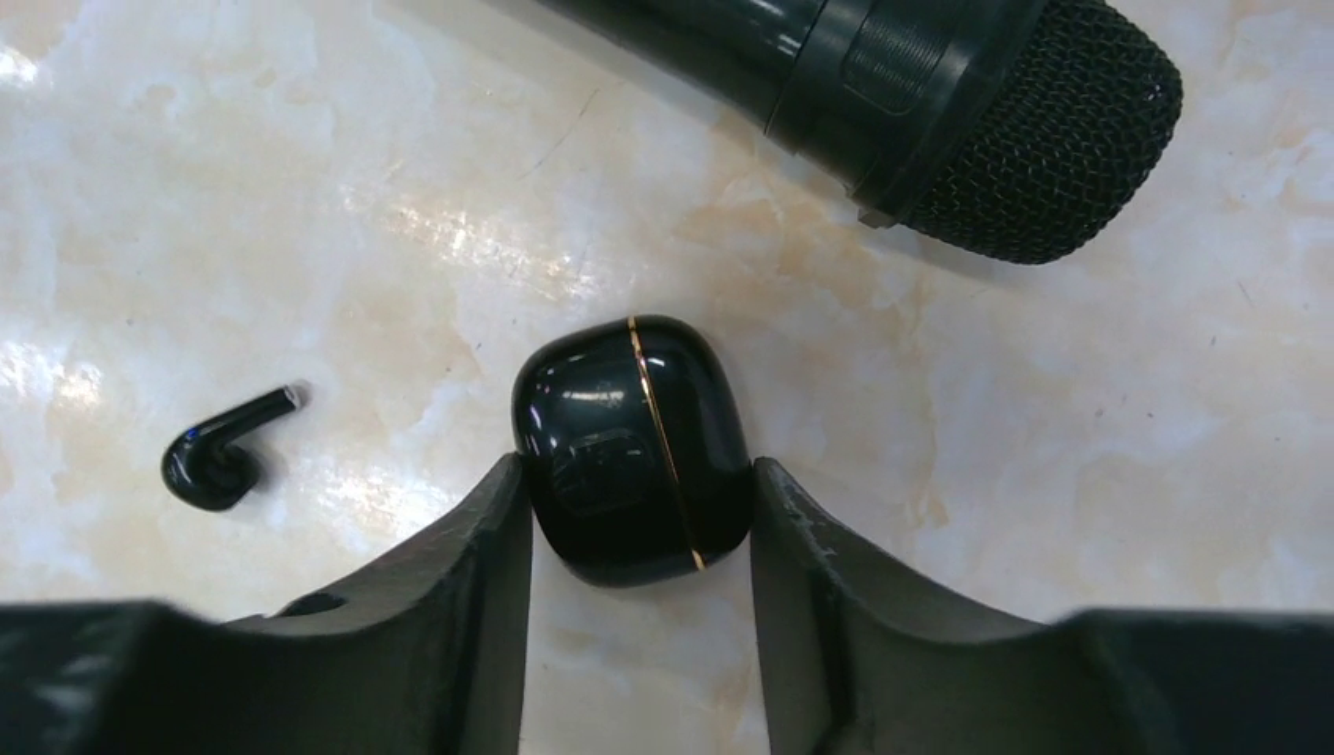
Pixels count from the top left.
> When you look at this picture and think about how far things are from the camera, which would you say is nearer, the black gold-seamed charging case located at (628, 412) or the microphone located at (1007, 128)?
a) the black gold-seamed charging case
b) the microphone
b) the microphone
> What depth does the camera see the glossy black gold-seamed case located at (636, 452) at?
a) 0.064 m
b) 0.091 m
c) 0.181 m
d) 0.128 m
d) 0.128 m
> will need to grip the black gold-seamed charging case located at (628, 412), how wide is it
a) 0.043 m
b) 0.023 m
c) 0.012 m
a) 0.043 m
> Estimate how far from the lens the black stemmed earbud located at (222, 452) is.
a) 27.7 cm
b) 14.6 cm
b) 14.6 cm
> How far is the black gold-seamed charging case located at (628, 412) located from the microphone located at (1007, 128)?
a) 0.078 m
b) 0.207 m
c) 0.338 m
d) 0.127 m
a) 0.078 m
